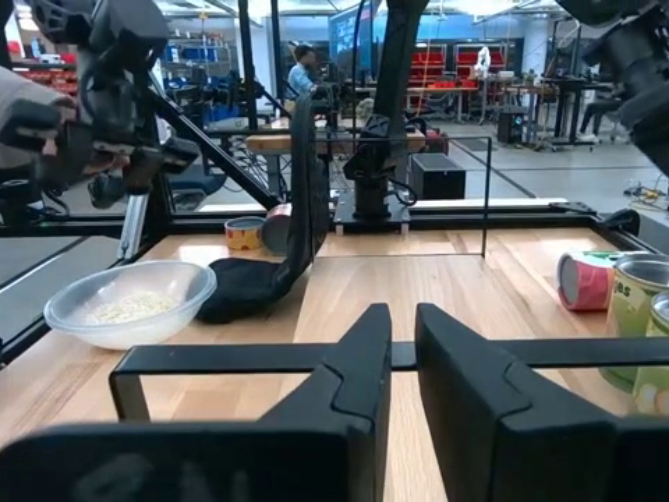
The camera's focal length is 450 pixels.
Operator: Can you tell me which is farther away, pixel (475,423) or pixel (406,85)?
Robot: pixel (406,85)
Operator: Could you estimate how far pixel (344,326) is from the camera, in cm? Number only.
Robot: 38.6
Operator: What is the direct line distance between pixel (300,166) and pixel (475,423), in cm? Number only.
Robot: 44.9
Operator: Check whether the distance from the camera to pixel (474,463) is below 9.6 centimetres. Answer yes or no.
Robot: Yes
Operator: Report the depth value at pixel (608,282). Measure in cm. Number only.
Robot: 44.4
